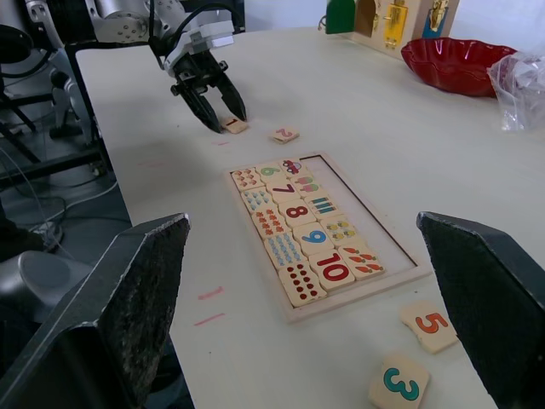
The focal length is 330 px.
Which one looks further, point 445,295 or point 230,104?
point 230,104

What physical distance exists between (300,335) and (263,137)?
27.7cm

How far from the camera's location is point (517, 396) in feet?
0.206

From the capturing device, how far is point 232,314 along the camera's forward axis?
0.241 meters

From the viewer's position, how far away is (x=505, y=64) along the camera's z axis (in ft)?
1.700

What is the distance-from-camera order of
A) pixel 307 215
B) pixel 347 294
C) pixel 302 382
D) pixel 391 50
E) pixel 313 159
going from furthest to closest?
pixel 391 50
pixel 313 159
pixel 307 215
pixel 347 294
pixel 302 382

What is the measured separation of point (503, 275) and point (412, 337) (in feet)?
0.622

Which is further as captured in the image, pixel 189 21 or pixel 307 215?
pixel 189 21

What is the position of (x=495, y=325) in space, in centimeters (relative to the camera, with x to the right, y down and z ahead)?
(4.6, 2.6, 6.7)

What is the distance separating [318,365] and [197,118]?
0.371m

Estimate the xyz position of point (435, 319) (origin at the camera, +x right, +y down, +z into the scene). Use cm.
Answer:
(12.0, 8.5, 23.7)

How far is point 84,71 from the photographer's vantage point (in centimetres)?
63.2

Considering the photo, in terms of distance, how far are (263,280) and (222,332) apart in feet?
0.169

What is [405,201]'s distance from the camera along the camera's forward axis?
339 millimetres

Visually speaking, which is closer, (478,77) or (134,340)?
(134,340)

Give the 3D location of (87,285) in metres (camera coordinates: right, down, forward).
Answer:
(-0.034, 0.015, 0.061)

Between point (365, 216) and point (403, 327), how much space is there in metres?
0.115

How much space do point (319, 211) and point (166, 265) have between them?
250 millimetres

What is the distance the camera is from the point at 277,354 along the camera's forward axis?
0.219 meters

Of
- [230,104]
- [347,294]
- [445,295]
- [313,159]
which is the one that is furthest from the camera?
[230,104]

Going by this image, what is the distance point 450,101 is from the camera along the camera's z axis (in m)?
0.533

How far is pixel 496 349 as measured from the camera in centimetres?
6.7

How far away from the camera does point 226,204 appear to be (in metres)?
0.335
